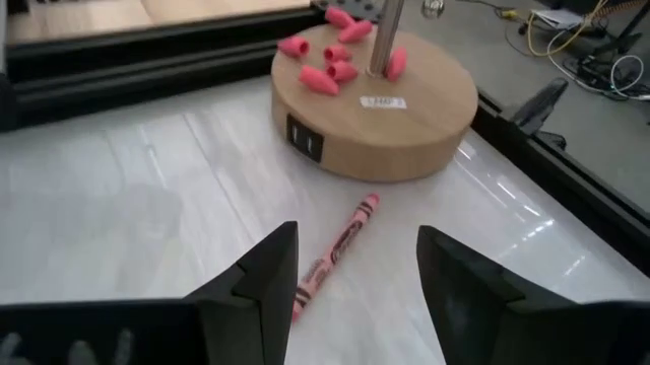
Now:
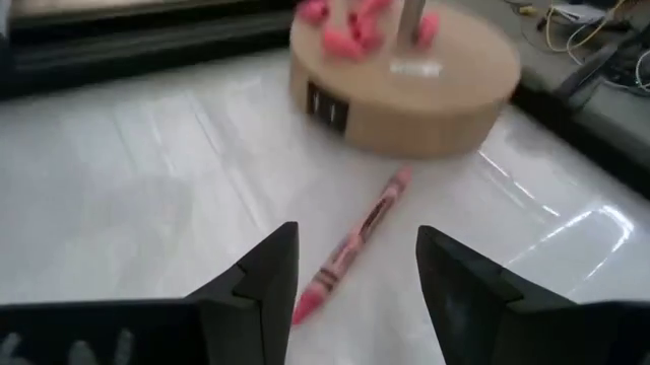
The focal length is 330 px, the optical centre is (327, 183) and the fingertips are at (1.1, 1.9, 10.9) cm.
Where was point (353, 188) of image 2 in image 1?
[329, 210]
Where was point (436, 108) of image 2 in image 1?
[401, 141]
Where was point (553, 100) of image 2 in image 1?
[511, 126]
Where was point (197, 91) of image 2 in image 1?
[186, 117]
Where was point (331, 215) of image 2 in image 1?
[308, 237]
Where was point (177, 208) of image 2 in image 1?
[167, 217]
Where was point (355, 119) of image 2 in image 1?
[329, 150]
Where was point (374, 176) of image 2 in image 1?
[347, 200]
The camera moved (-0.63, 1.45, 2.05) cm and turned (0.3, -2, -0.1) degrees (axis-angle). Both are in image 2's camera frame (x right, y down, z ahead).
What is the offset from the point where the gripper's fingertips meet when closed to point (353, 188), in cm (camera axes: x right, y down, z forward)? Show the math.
Same point in image 1: (329, 210)
Lens distortion: small
Without the rotation = (329, 210) rotated by (-0.3, 2, 0.1) degrees = (340, 212)
Shift in y = 212 − 188 = 24 px
Pixels from centre = 212 − 183 = 29 px
Depth = (focal length × move down − pixels from centre × move ahead) / shift = (330 × 1.45 − 29 × 2.05) / 24 = (478.5 − 59.45) / 24 = 419.05 / 24 = 17.5 cm
Right of the camera = (x − centre x) × depth / focal length = (353 − 327) × 17.5 / 330 = 1.4 cm
Down from the camera = (y − centre y) × depth / focal length = (188 − 183) × 17.5 / 330 = 0.3 cm
From the fingertips = (right, down, depth) − fingertips = (1.4, 0.3, 17.5) − (1.1, 1.9, 10.9) = (0.3, -1.6, 6.6) cm
Between the fingers? no
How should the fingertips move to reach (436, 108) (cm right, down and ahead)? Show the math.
Same point in image 1: (401, 141)
Lens distortion: small
Without the rotation = (401, 141) rotated by (-0.3, 2, 0.1) degrees = (413, 143)
Shift in y = 143 − 108 = 35 px
Pixels from centre = 143 − 183 = -40 px
Depth = (focal length × move down − pixels from centre × move ahead) / shift = (330 × 1.45 − (-40) × 2.05) / 35 = (478.5 − (-82)) / 35 = 560.5 / 35 = 16.0 cm
Right of the camera = (x − centre x) × depth / focal length = (436 − 327) × 16.0 / 330 = 5.3 cm
Down from the camera = (y − centre y) × depth / focal length = (108 − 183) × 16.0 / 330 = -3.6 cm
From the fingertips = (right, down, depth) − fingertips = (5.3, -3.6, 16.0) − (1.1, 1.9, 10.9) = (4.2, -5.5, 5.1) cm
Between the fingers? no
